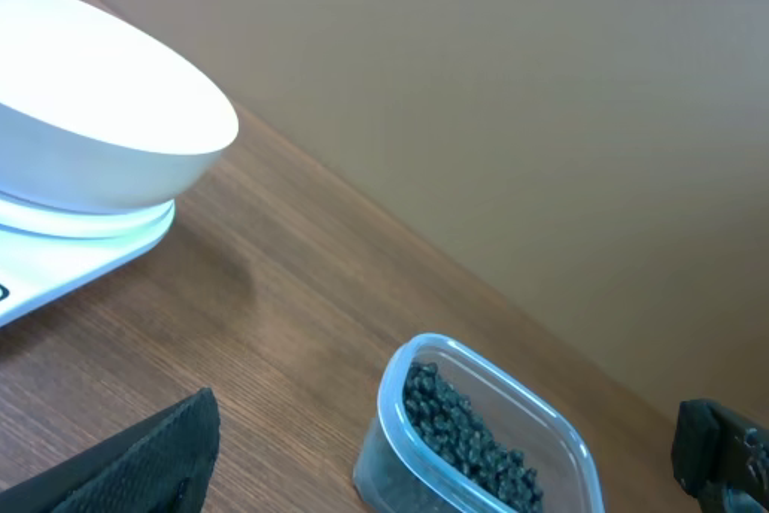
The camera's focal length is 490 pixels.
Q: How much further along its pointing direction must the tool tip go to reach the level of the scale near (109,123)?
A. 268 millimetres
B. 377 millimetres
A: A
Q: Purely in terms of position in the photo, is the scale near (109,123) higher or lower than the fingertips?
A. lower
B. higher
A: B
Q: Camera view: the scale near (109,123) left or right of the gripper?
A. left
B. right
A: A
